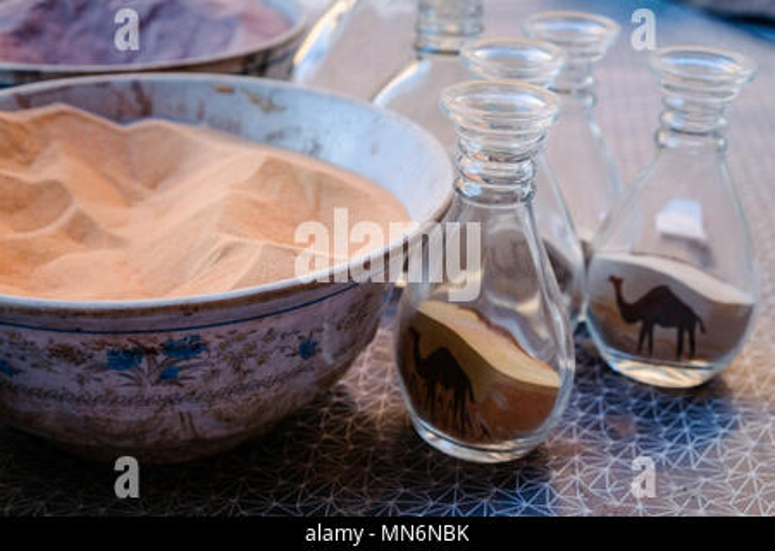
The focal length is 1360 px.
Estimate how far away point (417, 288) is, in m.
0.400
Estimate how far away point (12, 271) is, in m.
0.387
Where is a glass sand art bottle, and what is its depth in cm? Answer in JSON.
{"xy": [486, 291], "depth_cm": 39.0}
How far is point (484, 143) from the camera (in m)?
0.372
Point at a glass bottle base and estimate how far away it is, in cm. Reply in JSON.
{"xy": [477, 450], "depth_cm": 39.7}
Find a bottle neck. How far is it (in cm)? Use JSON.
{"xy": [495, 171], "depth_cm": 37.7}
